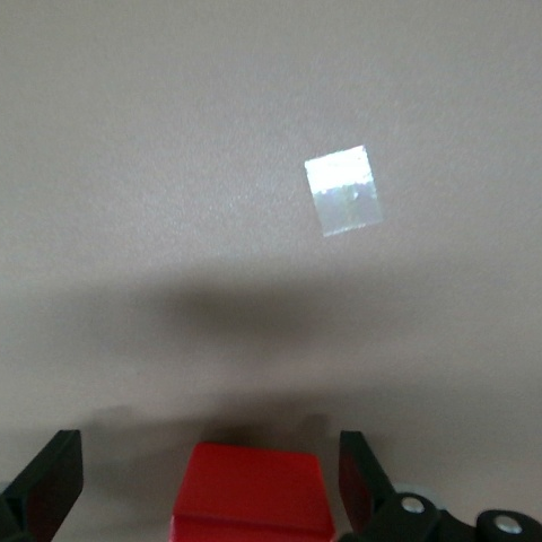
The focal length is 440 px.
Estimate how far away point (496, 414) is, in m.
0.17
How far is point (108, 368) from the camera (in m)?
0.17
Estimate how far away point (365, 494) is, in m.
0.12
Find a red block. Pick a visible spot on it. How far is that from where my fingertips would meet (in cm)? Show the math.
Where the fingertips would meet: at (212, 441), depth: about 16.4 cm
Red block: at (242, 494), depth: about 14.1 cm
Forward = object depth - fingertip depth = 14.1 - 16.4 = -2.3 cm
Right of the fingertips: about 1.1 cm
Down from the fingertips: about 0.8 cm
Straight-line distance = sqrt(forward^2 + right^2 + down^2) = sqrt((-2.3)^2 + 1.1^2 + 0.8^2) = 2.7 cm
